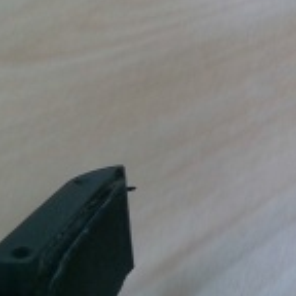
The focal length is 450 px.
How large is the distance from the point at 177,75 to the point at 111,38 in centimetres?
3.2

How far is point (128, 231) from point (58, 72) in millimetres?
96

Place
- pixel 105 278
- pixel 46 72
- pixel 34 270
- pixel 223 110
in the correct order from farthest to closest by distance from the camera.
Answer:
pixel 46 72 > pixel 223 110 > pixel 105 278 > pixel 34 270

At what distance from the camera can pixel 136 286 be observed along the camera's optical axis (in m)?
0.133

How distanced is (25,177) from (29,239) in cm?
8.9

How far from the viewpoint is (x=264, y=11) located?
176 millimetres

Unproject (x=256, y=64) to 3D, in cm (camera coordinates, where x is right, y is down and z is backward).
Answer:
(4.0, -3.1, -16.3)

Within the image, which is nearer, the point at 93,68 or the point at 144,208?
the point at 144,208

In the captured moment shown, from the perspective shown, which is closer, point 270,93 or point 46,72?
point 270,93

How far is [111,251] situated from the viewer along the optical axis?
90mm

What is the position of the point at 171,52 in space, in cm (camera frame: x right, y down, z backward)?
(1.0, -3.6, -17.4)

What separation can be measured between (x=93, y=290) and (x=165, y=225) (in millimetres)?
61

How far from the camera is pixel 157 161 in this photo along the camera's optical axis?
0.500ft

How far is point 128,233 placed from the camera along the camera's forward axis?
0.099 metres

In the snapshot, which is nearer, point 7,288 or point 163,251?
point 7,288

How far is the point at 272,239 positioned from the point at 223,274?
18mm

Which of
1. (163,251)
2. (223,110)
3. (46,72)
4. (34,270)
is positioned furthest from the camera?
(46,72)

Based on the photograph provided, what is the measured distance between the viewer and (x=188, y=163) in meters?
0.149

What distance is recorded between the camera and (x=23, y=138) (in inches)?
6.58

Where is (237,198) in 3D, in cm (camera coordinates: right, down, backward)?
(2.8, 1.6, -14.0)

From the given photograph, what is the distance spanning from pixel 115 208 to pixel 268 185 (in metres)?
0.065

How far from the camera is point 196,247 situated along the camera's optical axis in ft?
0.444

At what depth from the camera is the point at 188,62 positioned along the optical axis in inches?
6.69
